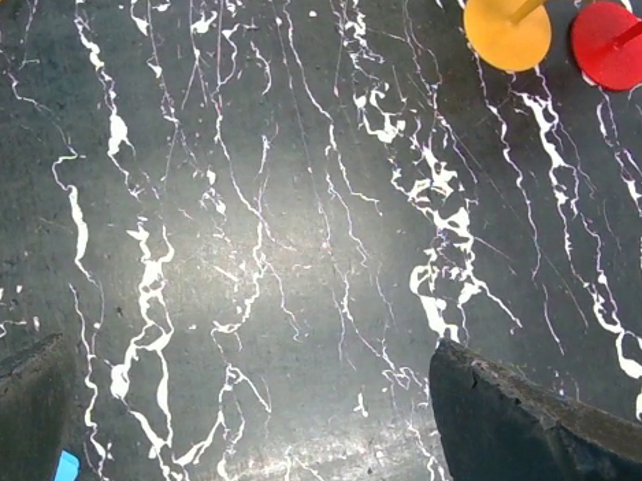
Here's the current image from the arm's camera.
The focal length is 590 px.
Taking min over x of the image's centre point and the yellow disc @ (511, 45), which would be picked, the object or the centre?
the centre
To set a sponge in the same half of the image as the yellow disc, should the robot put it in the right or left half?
right
